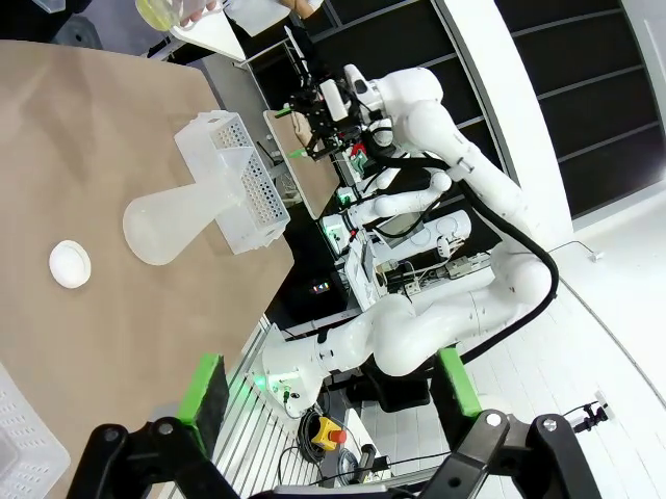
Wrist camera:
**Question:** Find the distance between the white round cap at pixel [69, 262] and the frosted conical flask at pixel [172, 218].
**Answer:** 16.0 cm

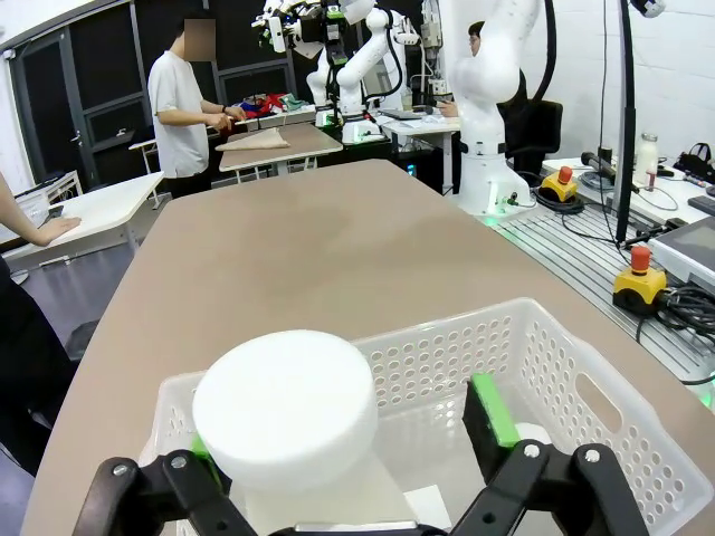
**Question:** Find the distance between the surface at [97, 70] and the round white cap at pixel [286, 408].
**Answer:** 572.3 cm

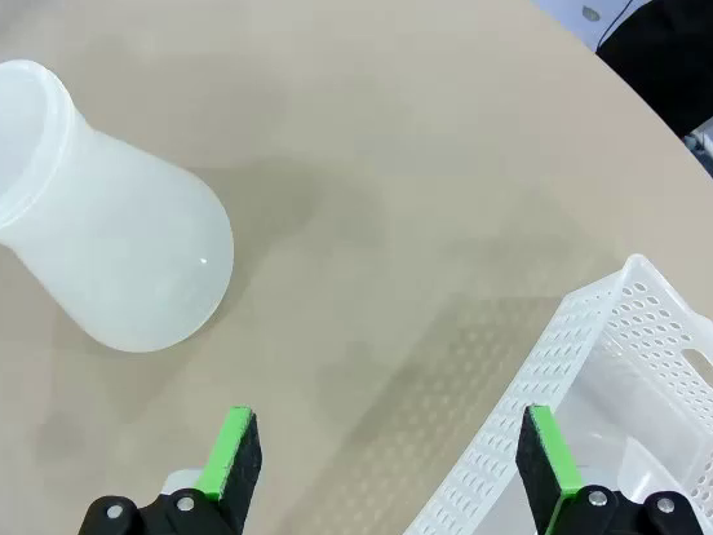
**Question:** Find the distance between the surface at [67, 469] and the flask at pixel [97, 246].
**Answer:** 18.1 cm

